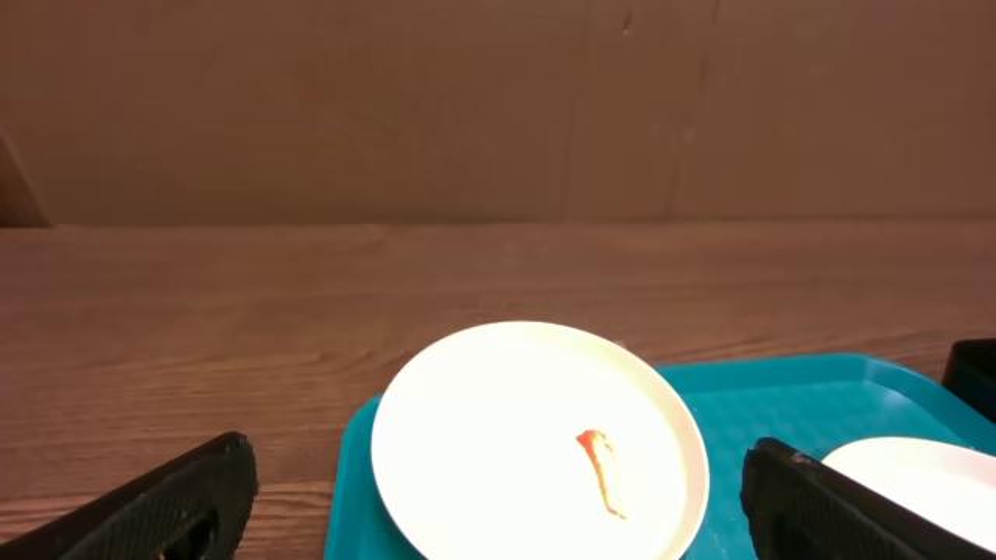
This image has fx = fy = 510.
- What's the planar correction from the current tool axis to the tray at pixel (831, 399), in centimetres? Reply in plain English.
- In the gripper's frame, pointing the fingers straight at the tray at pixel (831, 399) calls for a shift of 24.0 cm to the right and 16.3 cm down.
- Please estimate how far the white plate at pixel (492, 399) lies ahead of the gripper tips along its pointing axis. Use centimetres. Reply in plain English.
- 18.9 cm more.
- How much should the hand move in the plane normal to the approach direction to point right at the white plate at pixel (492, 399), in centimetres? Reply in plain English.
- To center the white plate at pixel (492, 399) on the tool axis, the gripper moves 0.5 cm to the left and 14.0 cm down.
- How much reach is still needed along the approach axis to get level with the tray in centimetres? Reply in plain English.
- Around 21.8 cm to go.
